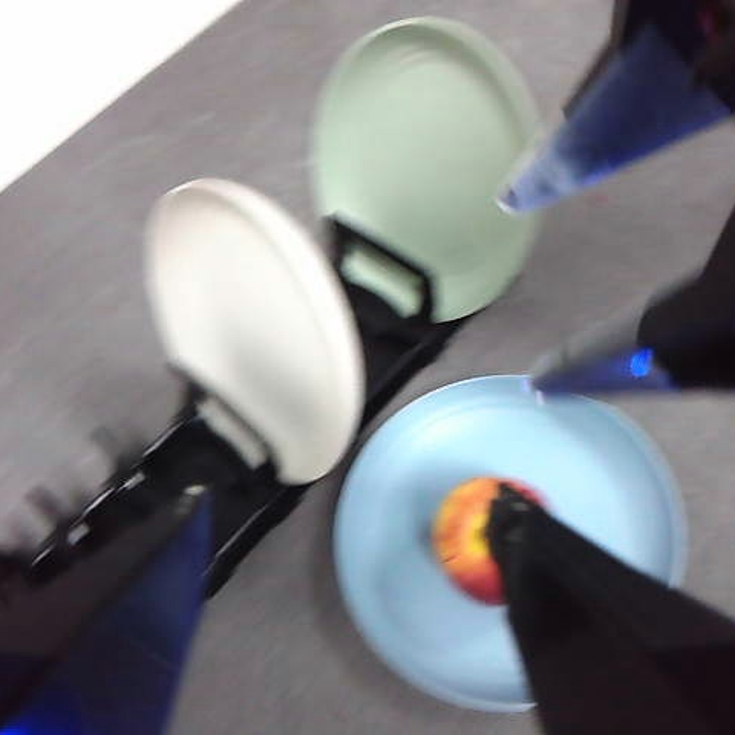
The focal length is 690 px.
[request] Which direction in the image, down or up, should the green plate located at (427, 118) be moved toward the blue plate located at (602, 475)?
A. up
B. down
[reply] B
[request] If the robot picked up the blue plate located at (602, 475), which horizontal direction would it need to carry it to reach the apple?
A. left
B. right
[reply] A
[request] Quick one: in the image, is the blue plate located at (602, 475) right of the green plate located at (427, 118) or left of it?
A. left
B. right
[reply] B
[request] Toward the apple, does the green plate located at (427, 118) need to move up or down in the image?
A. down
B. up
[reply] A
